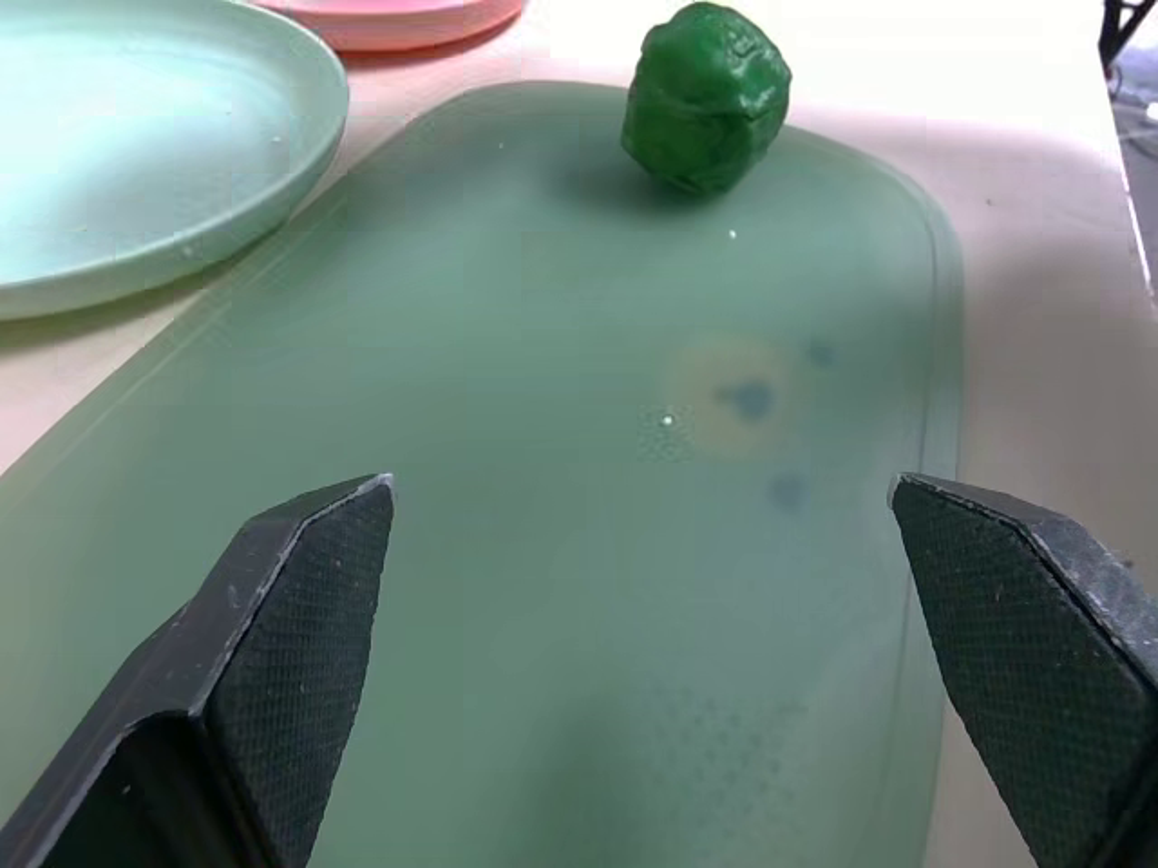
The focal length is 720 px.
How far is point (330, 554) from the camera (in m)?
0.080
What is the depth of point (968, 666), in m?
0.082
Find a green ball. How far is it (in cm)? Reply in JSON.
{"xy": [708, 93], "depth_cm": 21.8}
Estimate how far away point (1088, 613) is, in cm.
6.3
